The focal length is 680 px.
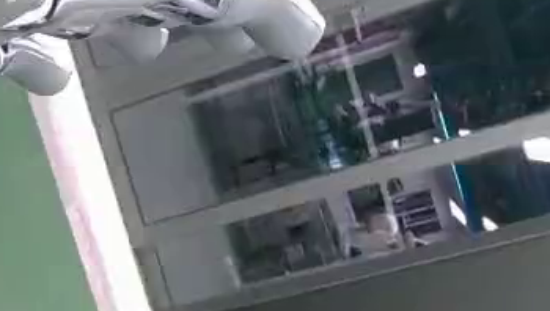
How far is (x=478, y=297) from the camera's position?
0.32 meters

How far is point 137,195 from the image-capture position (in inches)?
102.19

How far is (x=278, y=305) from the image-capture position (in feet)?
1.10

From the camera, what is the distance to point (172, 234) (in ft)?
8.97

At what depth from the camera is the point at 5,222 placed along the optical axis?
0.63 m

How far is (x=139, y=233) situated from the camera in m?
2.62
